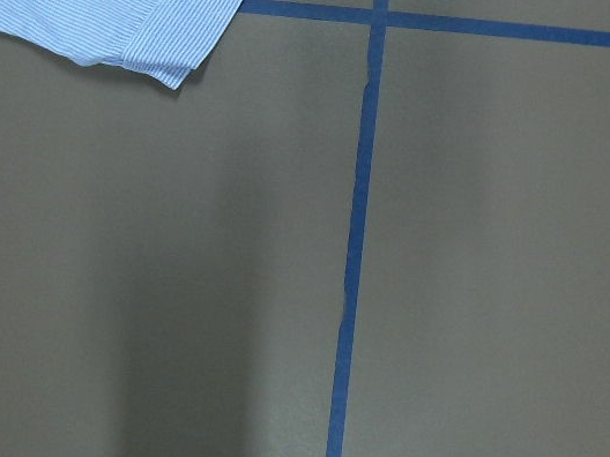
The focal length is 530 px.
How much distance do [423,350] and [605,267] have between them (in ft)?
0.43

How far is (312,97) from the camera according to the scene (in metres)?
0.35

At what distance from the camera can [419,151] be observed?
13.86 inches

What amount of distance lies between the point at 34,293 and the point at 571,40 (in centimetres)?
39.2

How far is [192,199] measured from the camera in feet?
1.16

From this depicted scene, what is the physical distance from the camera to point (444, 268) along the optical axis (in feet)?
1.15

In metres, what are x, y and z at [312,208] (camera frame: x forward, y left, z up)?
(0.353, -0.005, 0.013)

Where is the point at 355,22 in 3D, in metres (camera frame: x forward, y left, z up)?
(0.355, -0.033, 0.136)

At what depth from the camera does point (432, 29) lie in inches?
13.90

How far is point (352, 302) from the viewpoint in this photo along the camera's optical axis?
0.35 meters

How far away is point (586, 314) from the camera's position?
347 millimetres

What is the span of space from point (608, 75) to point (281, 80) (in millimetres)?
215

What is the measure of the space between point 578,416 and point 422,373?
0.10m

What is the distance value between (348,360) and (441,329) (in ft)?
0.21

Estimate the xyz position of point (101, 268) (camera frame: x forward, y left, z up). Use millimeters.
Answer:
(354, 135, -26)

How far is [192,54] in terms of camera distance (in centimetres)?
35.4

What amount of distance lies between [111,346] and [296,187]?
0.16 metres

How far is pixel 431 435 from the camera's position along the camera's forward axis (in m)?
0.35
